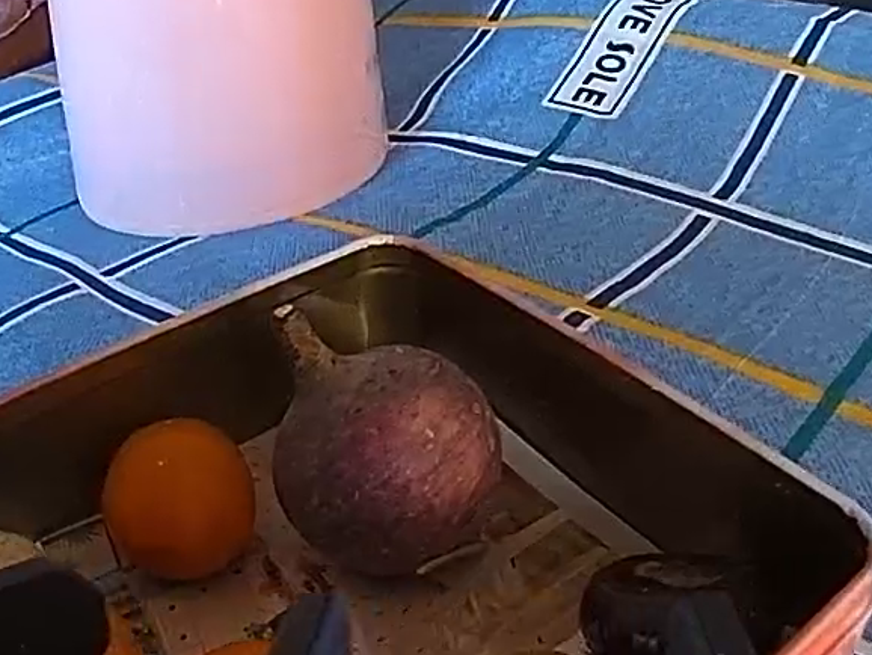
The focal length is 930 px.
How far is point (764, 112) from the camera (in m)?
0.347
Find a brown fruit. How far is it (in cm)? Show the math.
Position in the image: (386, 444)
Opposite edges: (383, 574), (391, 345)
Apparent span = √((391 − 383)² + (574 − 345)²) = 229 px
Real span ≈ 4.6 cm
Depth = focal length × real span / apparent span = 930 × 4.6 / 229 = 18.7 cm
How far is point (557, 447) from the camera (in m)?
0.220
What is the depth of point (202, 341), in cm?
21.0
